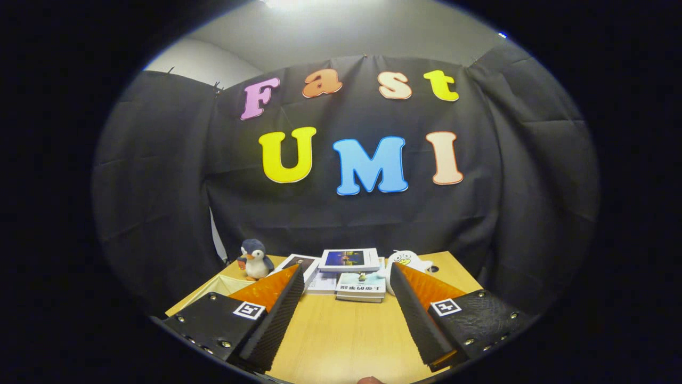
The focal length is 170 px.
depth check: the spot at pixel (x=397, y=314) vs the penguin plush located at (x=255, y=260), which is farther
That would be the penguin plush located at (x=255, y=260).

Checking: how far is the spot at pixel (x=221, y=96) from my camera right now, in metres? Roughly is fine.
About 0.85 metres.

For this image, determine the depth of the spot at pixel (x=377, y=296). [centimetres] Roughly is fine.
Maybe 49 centimetres.

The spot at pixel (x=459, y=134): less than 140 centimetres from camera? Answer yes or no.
yes

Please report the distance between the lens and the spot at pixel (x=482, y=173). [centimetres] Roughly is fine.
71 centimetres from the camera.

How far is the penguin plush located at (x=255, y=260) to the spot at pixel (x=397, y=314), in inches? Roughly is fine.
They're about 23 inches apart.

